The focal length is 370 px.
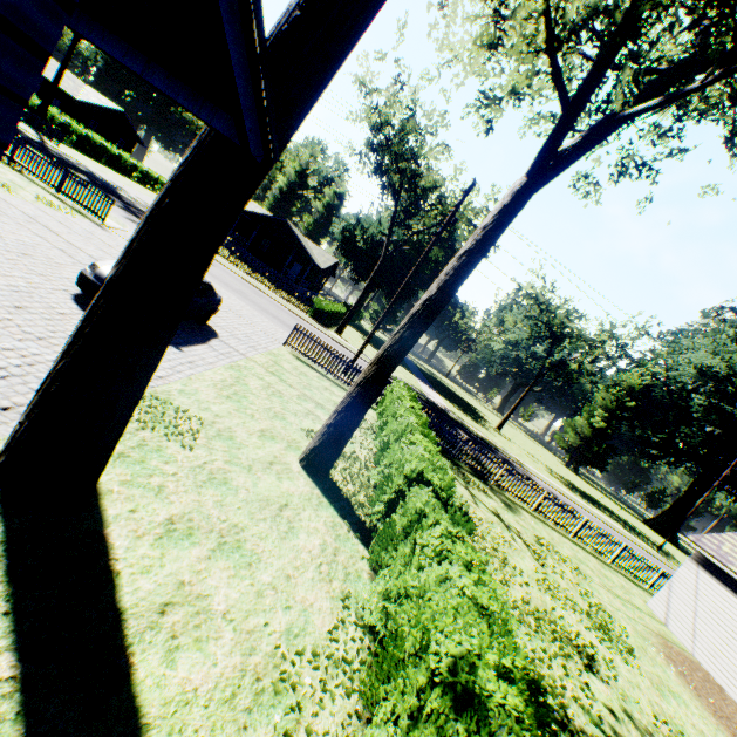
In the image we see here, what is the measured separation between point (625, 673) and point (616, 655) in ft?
2.16

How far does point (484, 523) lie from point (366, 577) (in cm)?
778

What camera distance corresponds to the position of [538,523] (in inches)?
697

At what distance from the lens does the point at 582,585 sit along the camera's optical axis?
13.5 metres

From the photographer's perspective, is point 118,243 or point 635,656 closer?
point 635,656

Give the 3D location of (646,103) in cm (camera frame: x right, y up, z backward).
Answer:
(551, 525, -741)

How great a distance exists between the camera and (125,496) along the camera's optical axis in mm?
5047

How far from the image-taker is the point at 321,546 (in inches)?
259

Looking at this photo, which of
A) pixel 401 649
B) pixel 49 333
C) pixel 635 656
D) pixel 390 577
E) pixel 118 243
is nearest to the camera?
pixel 401 649

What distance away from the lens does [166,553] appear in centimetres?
466

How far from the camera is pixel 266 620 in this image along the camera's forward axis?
4.66m

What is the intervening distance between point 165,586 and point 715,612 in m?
19.6

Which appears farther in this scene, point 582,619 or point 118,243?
point 118,243

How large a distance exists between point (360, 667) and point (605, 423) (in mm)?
76661

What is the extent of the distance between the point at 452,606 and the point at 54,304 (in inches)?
391

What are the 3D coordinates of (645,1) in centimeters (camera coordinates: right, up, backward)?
(453, 601, -613)

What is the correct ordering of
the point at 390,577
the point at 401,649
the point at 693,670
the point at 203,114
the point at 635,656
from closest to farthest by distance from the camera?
the point at 203,114 → the point at 401,649 → the point at 390,577 → the point at 635,656 → the point at 693,670

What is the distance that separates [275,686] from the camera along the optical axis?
3997 mm

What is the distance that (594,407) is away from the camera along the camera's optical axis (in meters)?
69.1

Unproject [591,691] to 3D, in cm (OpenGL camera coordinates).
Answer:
(457, -664, -763)

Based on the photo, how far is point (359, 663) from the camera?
4.91 metres

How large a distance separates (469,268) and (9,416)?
8036 millimetres

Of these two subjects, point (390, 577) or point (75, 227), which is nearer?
point (390, 577)
